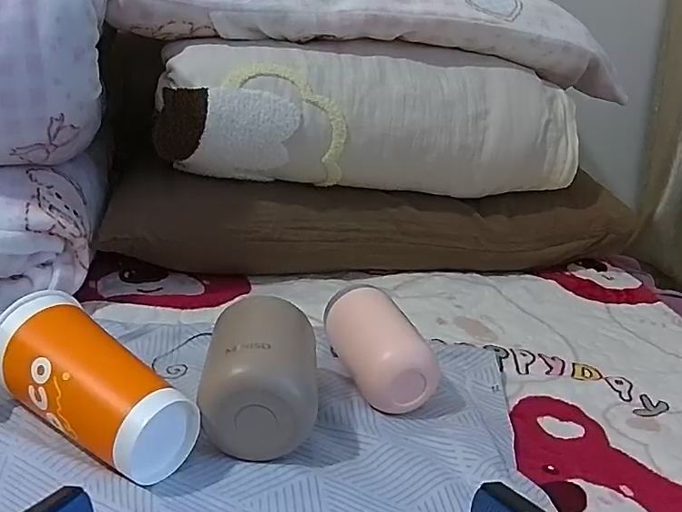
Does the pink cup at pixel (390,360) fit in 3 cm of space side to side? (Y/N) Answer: N
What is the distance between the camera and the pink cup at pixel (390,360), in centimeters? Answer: 46.8 cm
